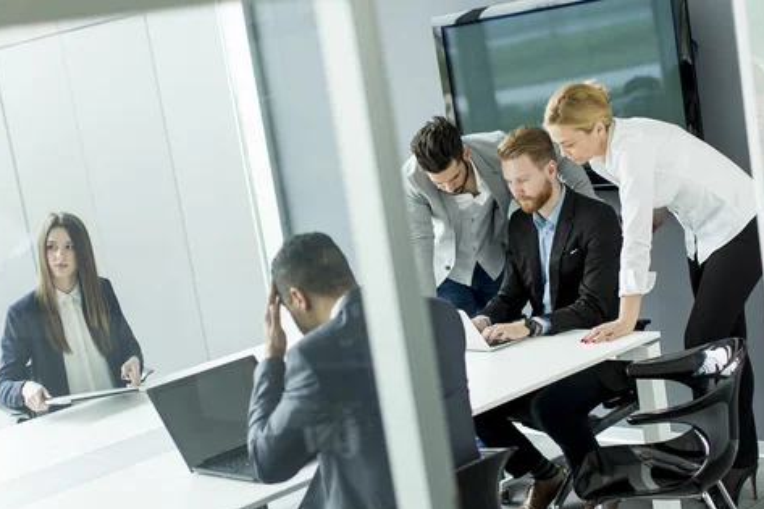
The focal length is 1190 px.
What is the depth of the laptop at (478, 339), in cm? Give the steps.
Endpoints: (458, 309), (514, 342)
True size: about 22.2 cm
Apparent size = sqrt((514 - 458)^2 + (342 - 309)^2) = 65 px
Distance from the camera = focal length * true size / apparent size = 1190 * 22.2 / 65 = 406.4 cm
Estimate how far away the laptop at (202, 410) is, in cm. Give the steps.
Endpoints: (250, 354), (250, 482)
True size: about 17.1 cm
Apparent size = 482 - 354 = 128 px
Distance from the camera = focal length * true size / apparent size = 1190 * 17.1 / 128 = 159.0 cm
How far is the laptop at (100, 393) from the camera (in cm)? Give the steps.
Endpoints: (45, 403), (153, 372)
True size: about 15.5 cm
Apparent size = sqrt((153 - 45)^2 + (403 - 372)^2) = 112 px
Distance from the camera = focal length * true size / apparent size = 1190 * 15.5 / 112 = 164.7 cm
